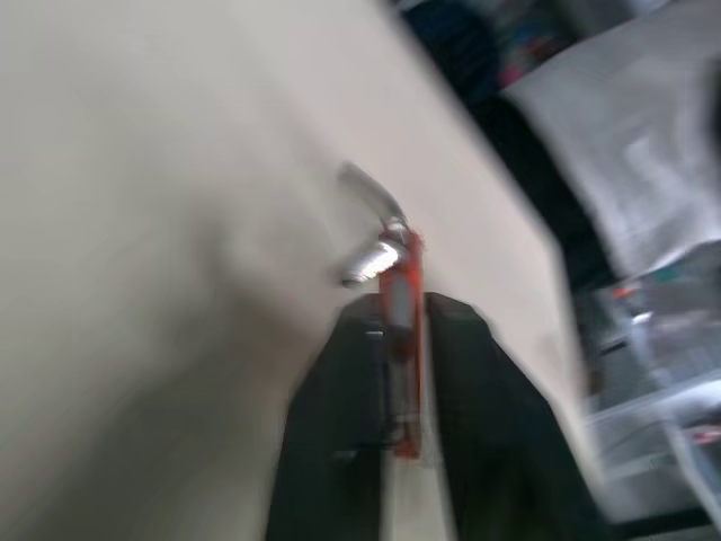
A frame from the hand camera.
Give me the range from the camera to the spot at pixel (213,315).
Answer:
94 millimeters
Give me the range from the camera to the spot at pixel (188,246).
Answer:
99 millimeters
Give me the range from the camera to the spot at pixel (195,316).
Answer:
90 millimeters
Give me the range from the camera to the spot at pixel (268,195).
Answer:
130 millimeters
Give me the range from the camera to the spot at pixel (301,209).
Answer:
140 millimeters
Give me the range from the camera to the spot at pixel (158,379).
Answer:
78 millimeters
